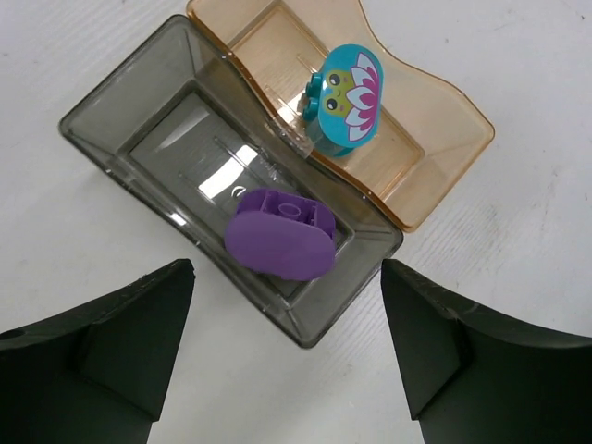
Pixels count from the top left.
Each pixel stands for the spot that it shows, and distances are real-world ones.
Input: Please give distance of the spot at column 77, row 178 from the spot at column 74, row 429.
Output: 18.2cm
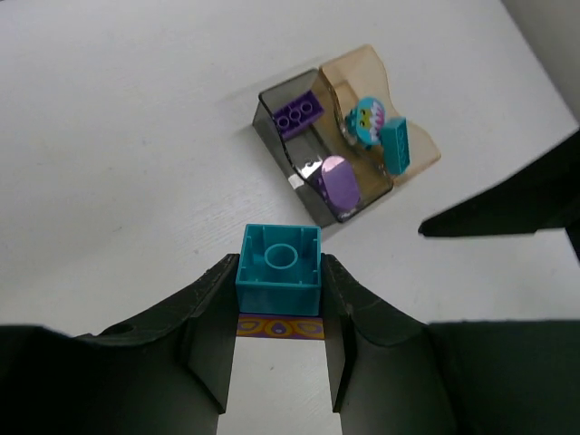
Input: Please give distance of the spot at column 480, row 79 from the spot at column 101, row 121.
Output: 53.8cm
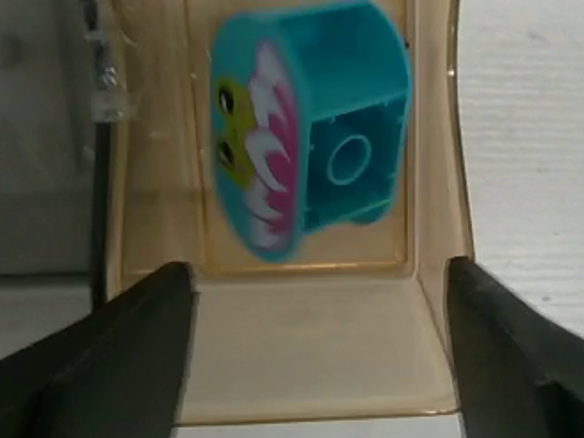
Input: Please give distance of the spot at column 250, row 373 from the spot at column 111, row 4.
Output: 9.3cm
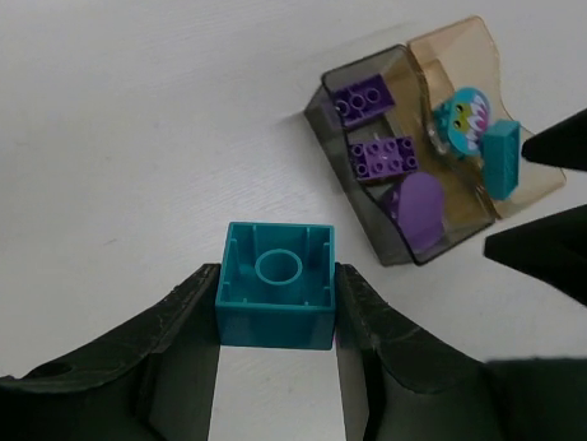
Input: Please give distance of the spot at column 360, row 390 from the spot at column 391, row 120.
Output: 38.9cm
